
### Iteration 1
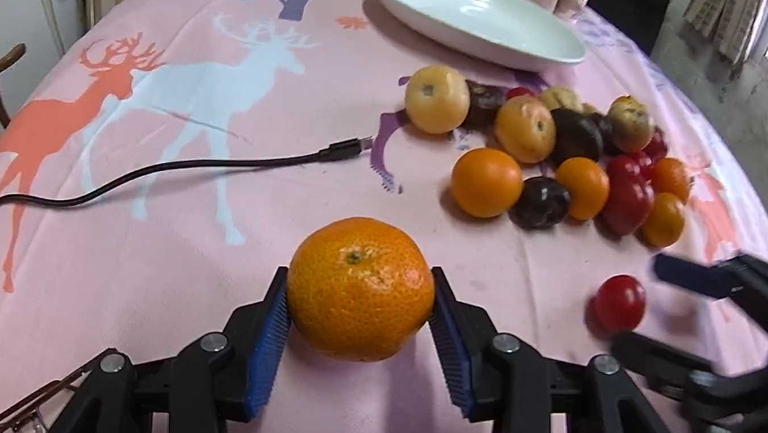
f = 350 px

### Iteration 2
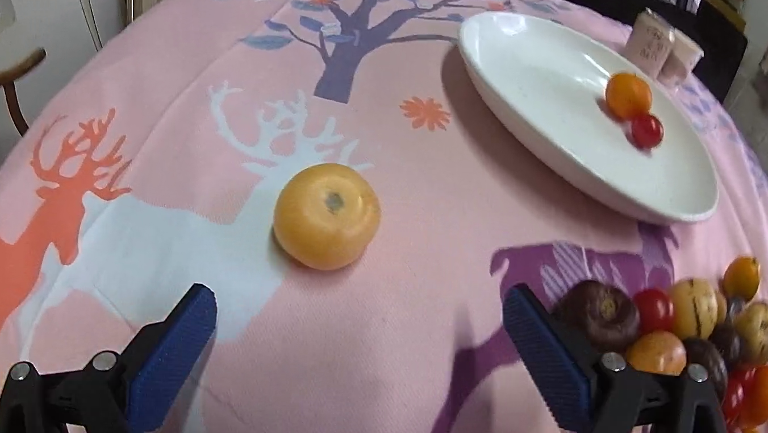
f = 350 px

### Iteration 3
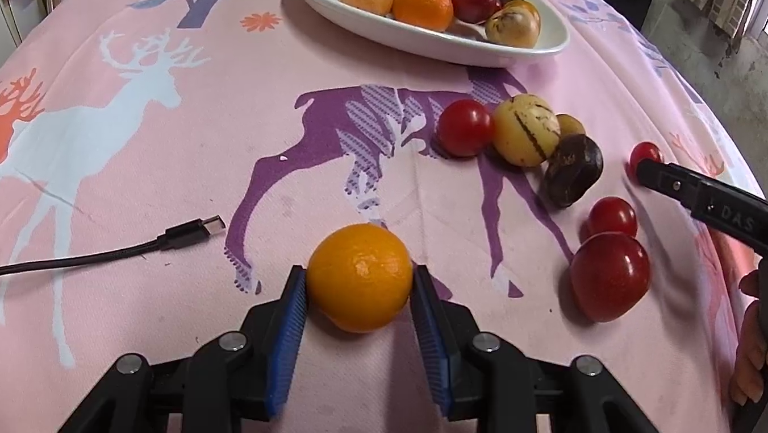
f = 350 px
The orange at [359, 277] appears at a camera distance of 0.102 m.
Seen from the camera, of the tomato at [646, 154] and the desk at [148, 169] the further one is the tomato.
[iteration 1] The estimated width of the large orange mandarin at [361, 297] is 0.044 m.
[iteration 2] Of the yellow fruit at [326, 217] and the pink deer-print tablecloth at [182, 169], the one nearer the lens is the yellow fruit.
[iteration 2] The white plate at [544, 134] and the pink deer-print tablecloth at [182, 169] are 0.187 m apart.
